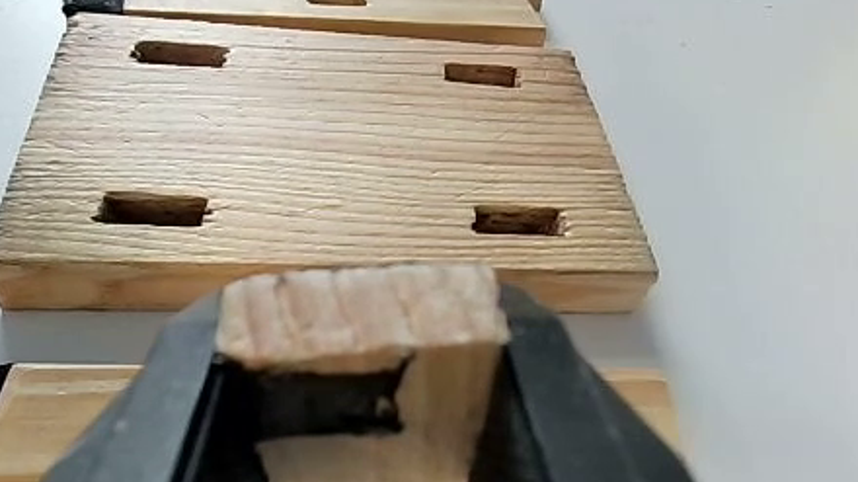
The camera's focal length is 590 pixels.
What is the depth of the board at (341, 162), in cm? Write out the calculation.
Actual span ≈ 22.7 cm
Endpoints: (18, 161), (617, 163)
Span in the image = √((617 − 18)² + (163 − 161)²) = 599 px
Depth = focal length × actual span / span in the image = 590 × 22.7 / 599 = 22.4 cm
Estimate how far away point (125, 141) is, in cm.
21.7
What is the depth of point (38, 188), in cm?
20.0
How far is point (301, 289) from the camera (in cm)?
7.2
